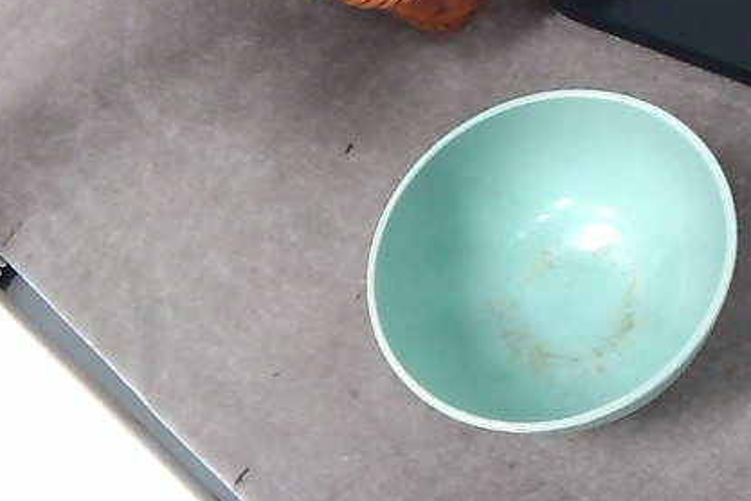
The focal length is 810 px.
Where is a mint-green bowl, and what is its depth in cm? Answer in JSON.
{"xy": [553, 251], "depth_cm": 31.5}
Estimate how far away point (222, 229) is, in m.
0.40
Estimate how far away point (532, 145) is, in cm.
29.0
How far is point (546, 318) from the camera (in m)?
0.31
